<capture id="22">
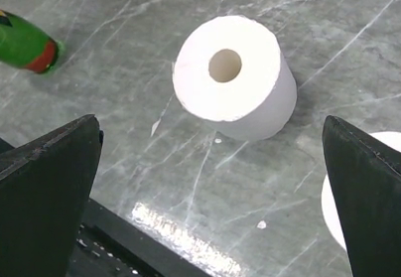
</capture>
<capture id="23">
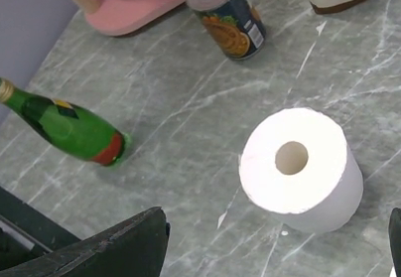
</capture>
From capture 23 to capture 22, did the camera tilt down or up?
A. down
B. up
A. down
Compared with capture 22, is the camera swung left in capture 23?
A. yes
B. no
A. yes
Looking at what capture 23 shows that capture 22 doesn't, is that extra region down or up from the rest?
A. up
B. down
A. up
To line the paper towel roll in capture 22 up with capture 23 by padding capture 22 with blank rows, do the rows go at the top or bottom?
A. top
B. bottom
A. top
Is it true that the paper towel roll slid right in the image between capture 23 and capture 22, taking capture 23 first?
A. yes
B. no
B. no
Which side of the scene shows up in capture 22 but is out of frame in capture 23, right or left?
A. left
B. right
B. right
